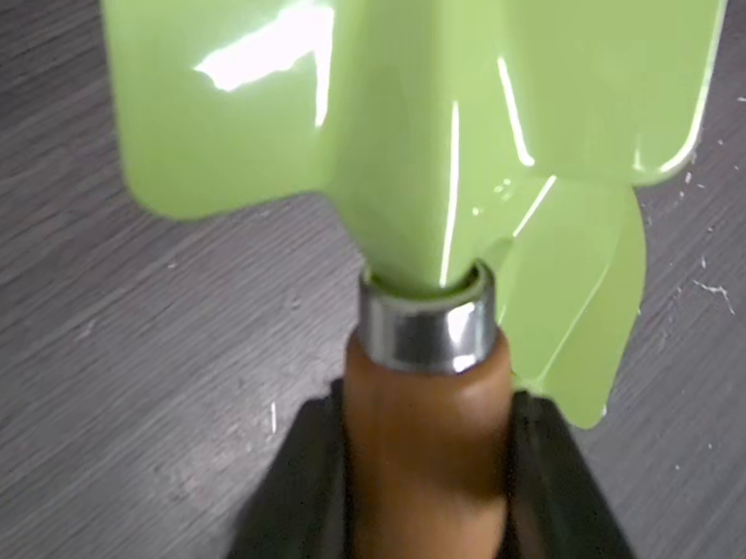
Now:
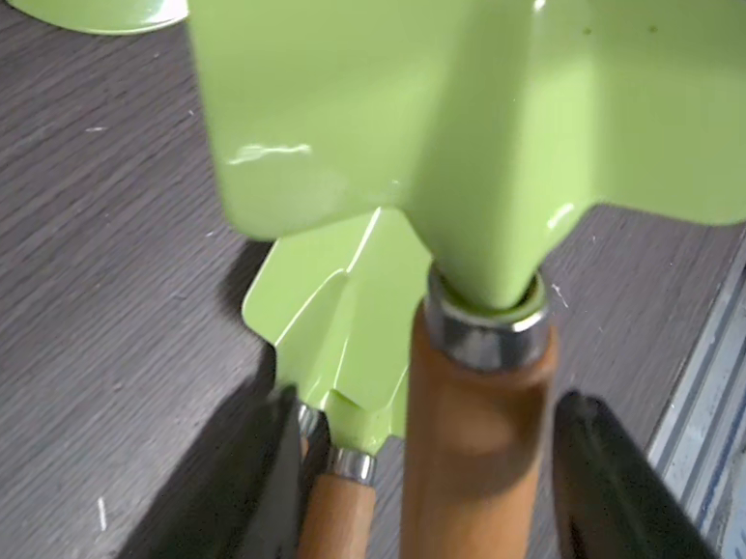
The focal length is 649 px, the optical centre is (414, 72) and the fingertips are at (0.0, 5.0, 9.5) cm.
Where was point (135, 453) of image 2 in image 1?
[306, 368]
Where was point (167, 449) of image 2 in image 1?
[332, 371]
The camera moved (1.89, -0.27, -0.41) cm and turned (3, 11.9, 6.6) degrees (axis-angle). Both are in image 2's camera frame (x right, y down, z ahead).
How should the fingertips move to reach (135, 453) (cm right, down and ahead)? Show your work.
Same point in image 1: (306, 368)
Lens distortion: small
With the camera's turn undone = (306, 368) rotated by (-3, -11.9, -6.6) degrees = (196, 447)
Parallax in x = 196 − 135 = 61 px
Pixels from centre = 196 − 414 = -218 px
Depth = (focal length × move right − pixels from centre × move ahead) / parallax = (649 × 1.89 − (-218) × (-0.41)) / 61 = (1226.61 − 89.38) / 61 = 1137.23 / 61 = 18.6 cm
Right of the camera ≈ -8.1 cm
Down from the camera ≈ 10.2 cm
Offset = (right, down, depth) − fingertips = (-8.1, 10.2, 18.6) − (0.0, 5.0, 9.5) = (-8.1, 5.2, 9.1) cm
Between the fingers? no
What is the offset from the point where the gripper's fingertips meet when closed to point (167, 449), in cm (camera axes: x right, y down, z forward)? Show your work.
Same point in image 1: (332, 371)
Lens distortion: small
With the camera's turn undone = (332, 371) rotated by (-3, -11.9, -6.6) degrees = (226, 444)
Parallax in x = 226 − 167 = 59 px
Pixels from centre = 226 − 414 = -188 px
Depth = (focal length × move right − pixels from centre × move ahead) / parallax = (649 × 1.89 − (-188) × (-0.41)) / 59 = (1226.61 − 77.08) / 59 = 1149.53 / 59 = 19.5 cm
Right of the camera ≈ -7.5 cm
Down from the camera ≈ 10.7 cm
Offset = (right, down, depth) − fingertips = (-7.5, 10.7, 19.5) − (0.0, 5.0, 9.5) = (-7.5, 5.7, 10.0) cm
Between the fingers? no
